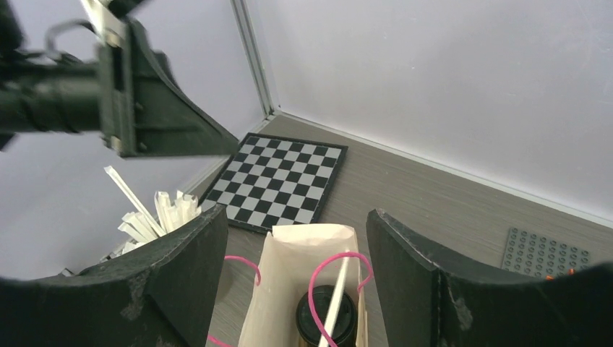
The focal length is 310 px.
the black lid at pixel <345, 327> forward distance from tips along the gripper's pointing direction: 0.035 m
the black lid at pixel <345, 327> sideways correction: right: 0.063 m
